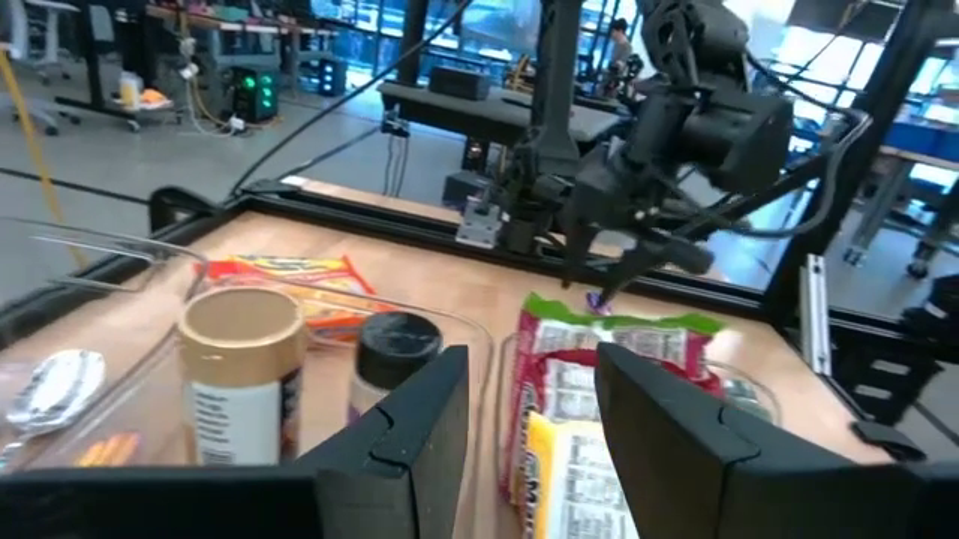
Q: Is the shiny metal spoon on the left or right of the gripper as seen in the photo? Answer in a sentence.
A: The shiny metal spoon is positioned to the gripper's left.
Q: I'd like the distance from the camera to the shiny metal spoon. In cm, please. Answer in a sentence.
A: Relative to the camera, the shiny metal spoon sits at a depth of 28.8 centimeters.
Q: How much should the hand move up or down, in its own frame, to line up with the shiny metal spoon, in cm? Answer in a sentence.
A: Aligning the fingers with the shiny metal spoon, as seen in the wrist camera, takes a vertical move of 11.3 centimeters down.
